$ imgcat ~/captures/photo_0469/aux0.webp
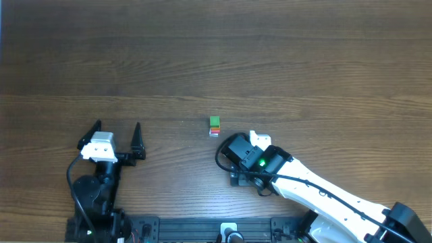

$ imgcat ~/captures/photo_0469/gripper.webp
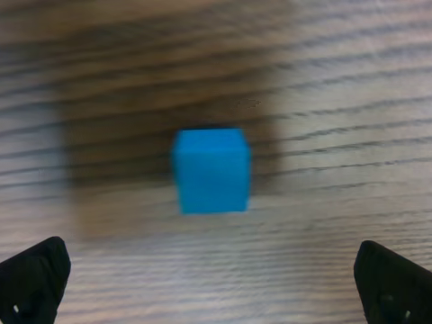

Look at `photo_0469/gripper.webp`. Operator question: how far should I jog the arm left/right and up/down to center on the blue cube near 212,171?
right 0.0 centimetres and up 2.2 centimetres
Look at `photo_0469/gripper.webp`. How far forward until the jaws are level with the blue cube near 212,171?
about 1.8 centimetres
